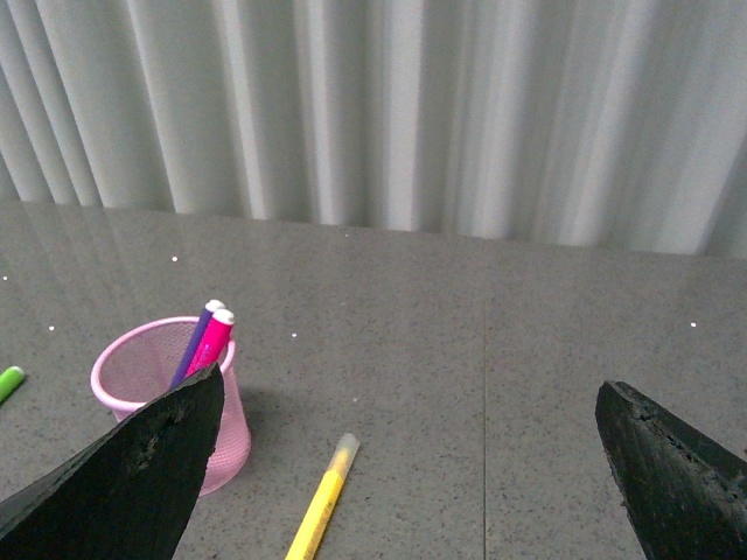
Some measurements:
1. pointing at the yellow marker at x=321, y=502: required horizontal and vertical move
You'd go 4 cm to the left and 21 cm down.
2. The gripper tips — how far from the pink cup at x=128, y=370?
About 29 cm.
3. how far in front of the tool tip is the yellow marker at x=321, y=502, along the approach
Still 12 cm.
4. how much do we shift the wrist sideways to center the fingers on the purple pen at x=194, y=344
Looks like 13 cm to the left.
